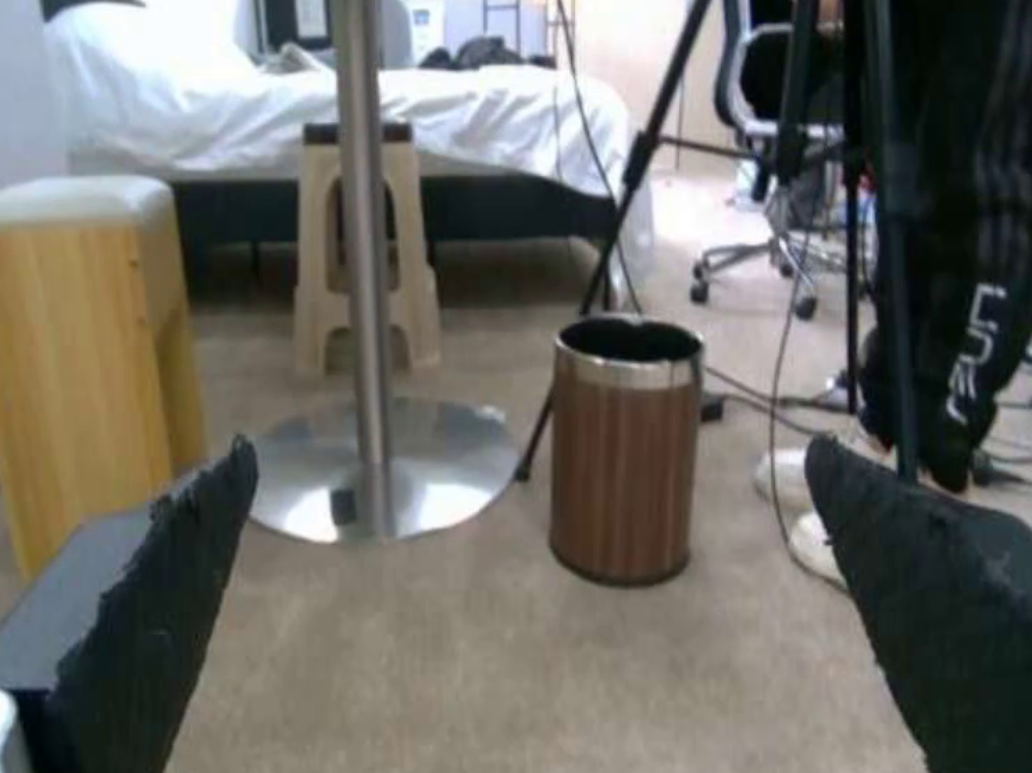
**Question:** What would you say the width of the brown cylindrical bin at pixel (625, 372) is?
**Answer:** 19.7 centimeters.

**Question:** Depth to the brown cylindrical bin at pixel (625, 372), please.
**Answer:** 87.3 centimeters.

